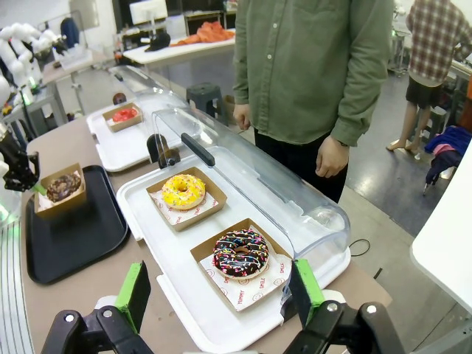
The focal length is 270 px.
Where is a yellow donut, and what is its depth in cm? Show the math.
Pixel: (184, 191)
Endpoints: (162, 192), (205, 192)
Size in pixels = 205 - 162 = 43 px
True size ≈ 9.2 cm
Depth = focal length * true size / size in pixels = 270 * 9.2 / 43 = 57.8 cm
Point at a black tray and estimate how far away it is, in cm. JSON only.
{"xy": [64, 243], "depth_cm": 50.2}
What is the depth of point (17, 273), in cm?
53.1
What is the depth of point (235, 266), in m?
0.415
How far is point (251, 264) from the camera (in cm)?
41.4
